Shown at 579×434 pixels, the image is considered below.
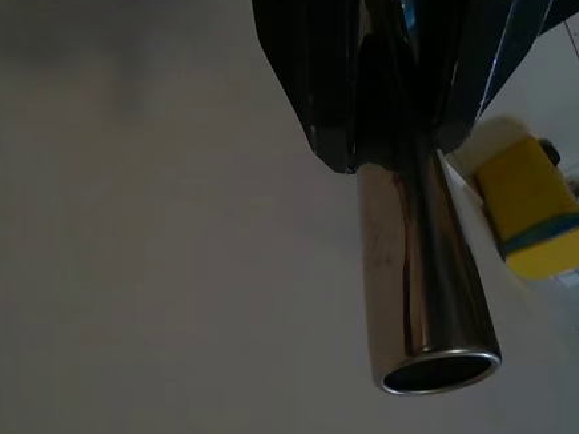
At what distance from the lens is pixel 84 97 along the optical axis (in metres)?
0.366

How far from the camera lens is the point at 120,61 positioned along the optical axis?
414mm

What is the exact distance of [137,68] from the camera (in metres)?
0.425

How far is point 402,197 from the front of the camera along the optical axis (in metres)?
0.080

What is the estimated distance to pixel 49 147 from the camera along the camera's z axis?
0.325 meters

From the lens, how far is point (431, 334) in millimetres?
73

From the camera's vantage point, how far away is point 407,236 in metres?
0.079

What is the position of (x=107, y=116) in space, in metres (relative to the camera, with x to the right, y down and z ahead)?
(-0.124, -0.069, 0.375)

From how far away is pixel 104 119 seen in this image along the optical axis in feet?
1.217

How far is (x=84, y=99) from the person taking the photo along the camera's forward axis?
14.40 inches
